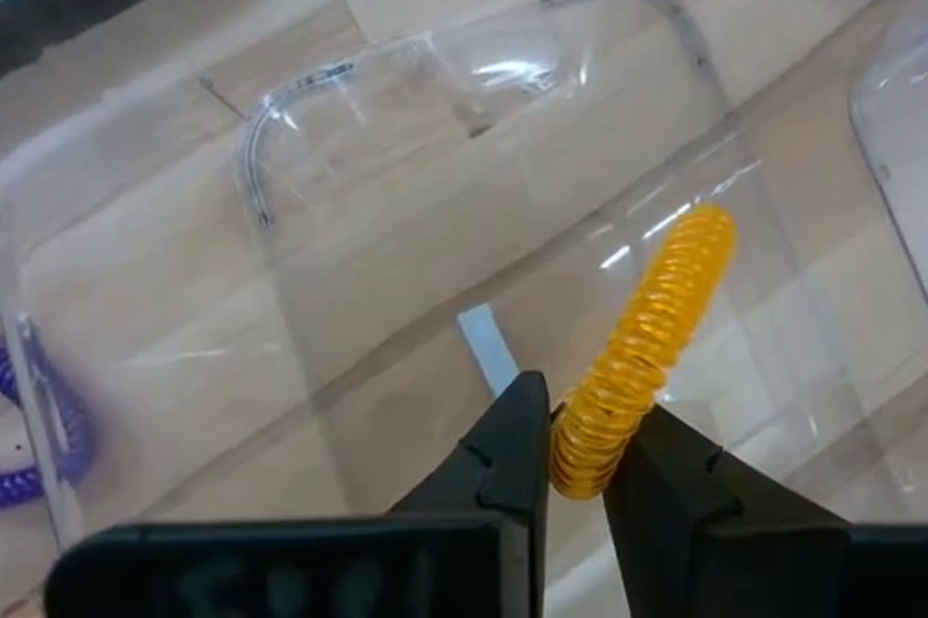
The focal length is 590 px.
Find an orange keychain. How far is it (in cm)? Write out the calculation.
Location: (645, 359)
Endpoints: (557, 490), (723, 209)
Size in the image = sqrt((723 - 557)^2 + (490 - 209)^2) = 326 px
Real size: about 5.1 cm
Distance from the camera = focal length * real size / size in the image = 590 * 5.1 / 326 = 9.2 cm
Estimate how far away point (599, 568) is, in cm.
16.1
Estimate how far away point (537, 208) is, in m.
0.177
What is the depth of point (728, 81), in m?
0.183
